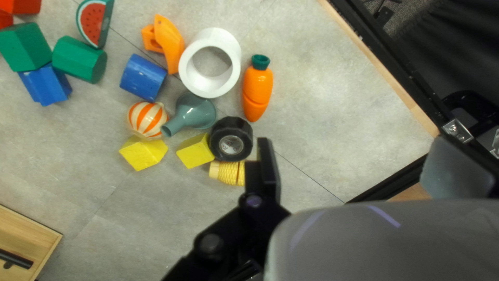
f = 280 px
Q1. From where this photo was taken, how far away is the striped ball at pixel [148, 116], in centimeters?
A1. ~32.0 cm.

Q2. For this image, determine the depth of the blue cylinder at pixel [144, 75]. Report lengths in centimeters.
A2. ~30.7 cm.

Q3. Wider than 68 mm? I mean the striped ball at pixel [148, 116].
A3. Nope.

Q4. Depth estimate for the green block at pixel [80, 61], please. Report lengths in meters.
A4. ~0.293 m.

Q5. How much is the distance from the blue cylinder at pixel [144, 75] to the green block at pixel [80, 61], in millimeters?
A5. ~64 mm.

